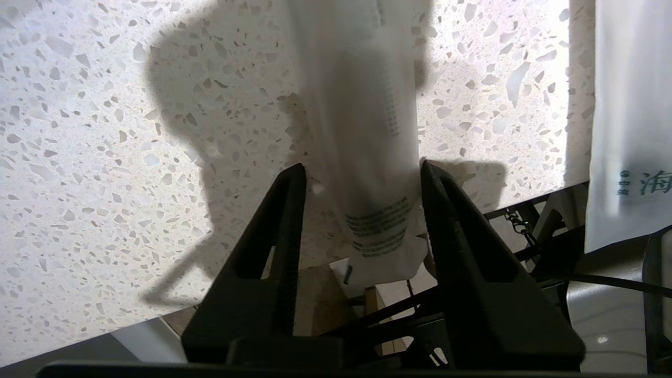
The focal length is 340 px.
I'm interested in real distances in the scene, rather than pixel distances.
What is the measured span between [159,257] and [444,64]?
0.136 metres

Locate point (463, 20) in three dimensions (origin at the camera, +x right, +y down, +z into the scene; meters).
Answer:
(0.039, -0.052, 0.102)

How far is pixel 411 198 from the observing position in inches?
4.82

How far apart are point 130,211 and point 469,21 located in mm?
140

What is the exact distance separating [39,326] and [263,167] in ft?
0.491

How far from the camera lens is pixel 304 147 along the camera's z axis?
122mm

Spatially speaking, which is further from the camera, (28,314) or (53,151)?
(28,314)

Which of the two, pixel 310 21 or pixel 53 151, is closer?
pixel 310 21

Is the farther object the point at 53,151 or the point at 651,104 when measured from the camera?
the point at 53,151

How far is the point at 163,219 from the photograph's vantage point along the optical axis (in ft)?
0.451

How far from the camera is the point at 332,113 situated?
108 mm

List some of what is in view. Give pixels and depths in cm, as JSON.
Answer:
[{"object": "banded packet", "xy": [625, 132], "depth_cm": 10.2}]

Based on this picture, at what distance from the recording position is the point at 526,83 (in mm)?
111

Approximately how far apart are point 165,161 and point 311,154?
0.177ft

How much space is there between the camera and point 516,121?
117mm

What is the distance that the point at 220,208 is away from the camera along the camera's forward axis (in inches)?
5.32

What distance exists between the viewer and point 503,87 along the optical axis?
0.111 meters

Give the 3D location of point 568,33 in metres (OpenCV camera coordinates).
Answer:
(0.071, -0.048, 0.103)
